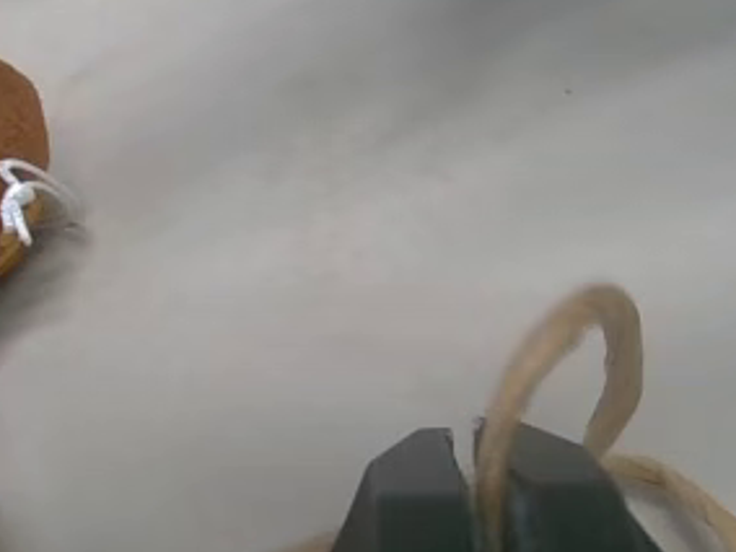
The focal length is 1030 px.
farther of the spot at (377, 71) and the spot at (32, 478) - The spot at (377, 71)
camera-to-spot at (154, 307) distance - 206 mm
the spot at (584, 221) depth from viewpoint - 167 mm
